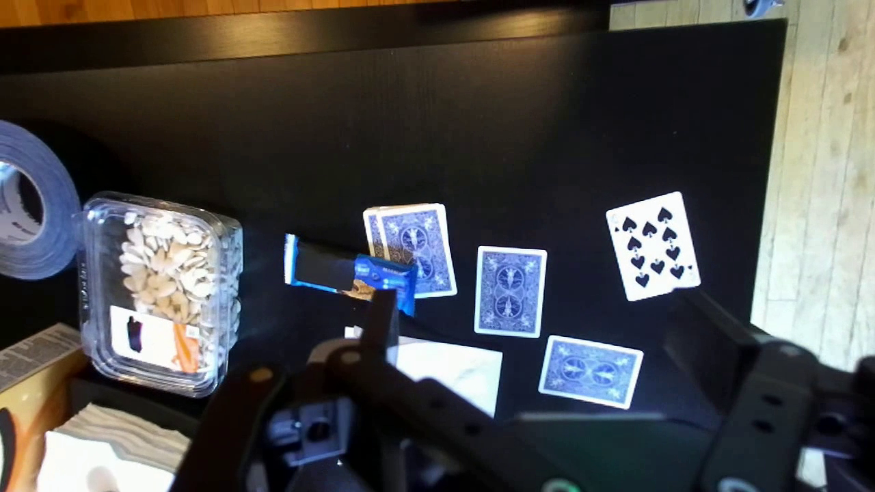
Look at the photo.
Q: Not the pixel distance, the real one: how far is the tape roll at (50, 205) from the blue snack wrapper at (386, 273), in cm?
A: 32.6
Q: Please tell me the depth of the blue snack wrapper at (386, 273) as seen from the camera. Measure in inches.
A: 18.8
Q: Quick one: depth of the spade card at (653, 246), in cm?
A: 44.8
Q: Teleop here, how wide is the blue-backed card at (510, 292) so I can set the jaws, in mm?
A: 64
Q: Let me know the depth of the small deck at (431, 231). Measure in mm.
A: 471
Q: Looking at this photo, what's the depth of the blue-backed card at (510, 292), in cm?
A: 48.2
